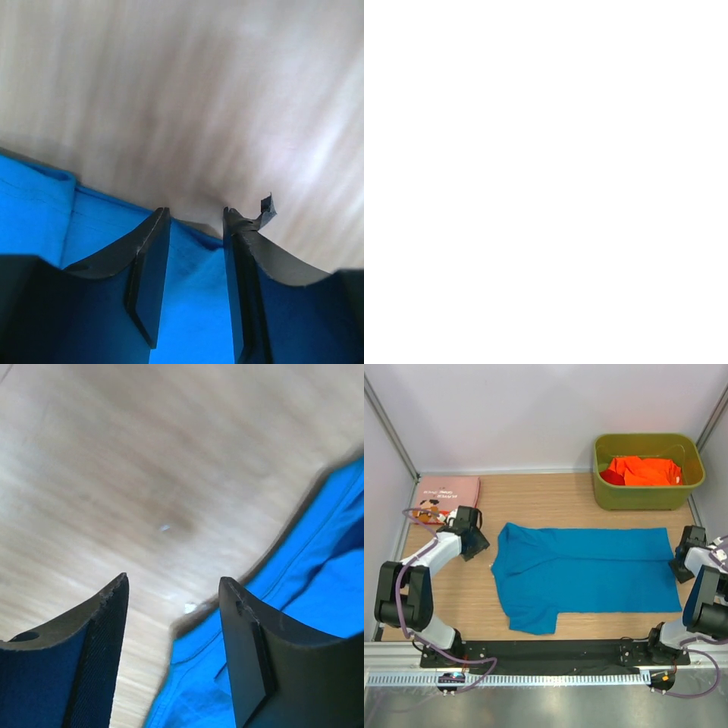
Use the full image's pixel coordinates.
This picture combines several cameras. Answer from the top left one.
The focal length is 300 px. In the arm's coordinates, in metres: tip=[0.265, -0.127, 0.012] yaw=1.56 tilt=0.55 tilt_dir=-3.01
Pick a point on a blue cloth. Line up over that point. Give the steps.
Blue cloth: at (19, 220)
Spot straight below the gripper: (196, 214)
Offset right in the image: about -0.091 m
Offset up in the image: about -0.004 m
Image right, in the arm's axes = (cos(yaw), sin(yaw)) = (cos(1.56), sin(1.56)) = (0.011, 1.000)
Image up, in the arm's axes = (-sin(yaw), cos(yaw)) = (-1.000, 0.011)
Move = offset right * image right + offset up * image up = -0.091 * (0.011, 1.000) + (-0.004) * (-1.000, 0.011) = (0.003, -0.091) m
Goal = tip + move = (0.265, -0.127) + (0.003, -0.091) = (0.268, -0.218) m
Length of the move = sqrt(0.003^2 + (-0.091)^2) = 0.091 m
Lined up before moving (within 0.02 m)? 0.091 >= 0.02, so no
